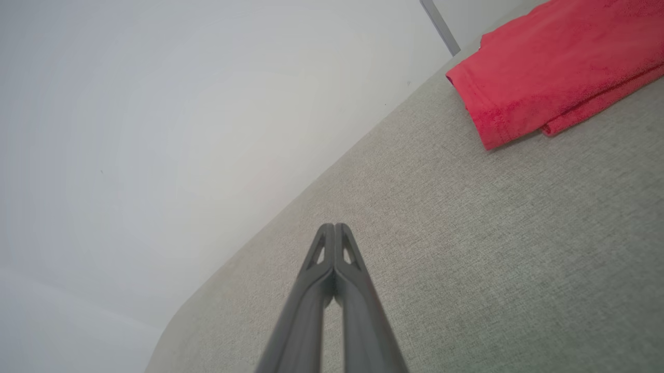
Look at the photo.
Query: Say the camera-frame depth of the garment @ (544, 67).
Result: Approximately 187 mm.
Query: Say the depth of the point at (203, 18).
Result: Approximately 453 mm.
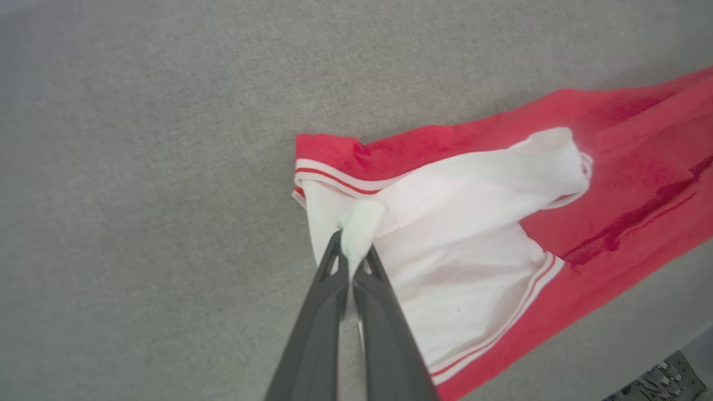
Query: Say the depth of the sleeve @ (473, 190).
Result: Approximately 171 mm.
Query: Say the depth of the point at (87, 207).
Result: Approximately 182 mm.
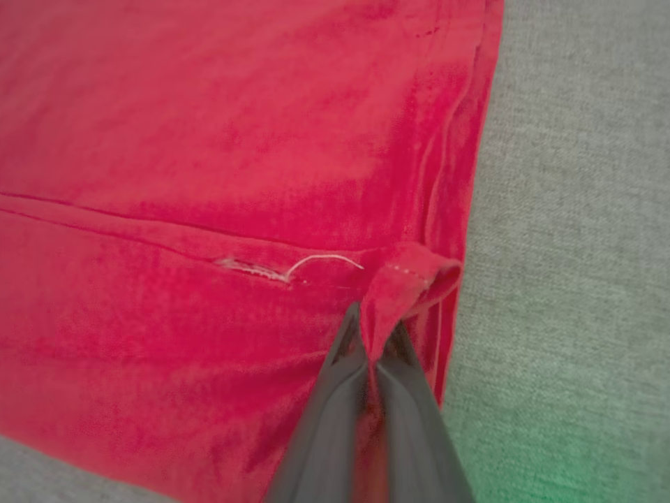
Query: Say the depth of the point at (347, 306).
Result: Approximately 93 mm.
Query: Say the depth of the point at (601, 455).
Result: Approximately 77 mm.
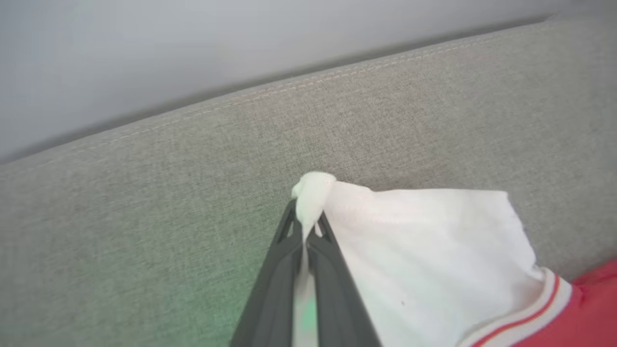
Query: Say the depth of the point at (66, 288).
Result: Approximately 109 mm.
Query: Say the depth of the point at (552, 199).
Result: Approximately 137 mm.
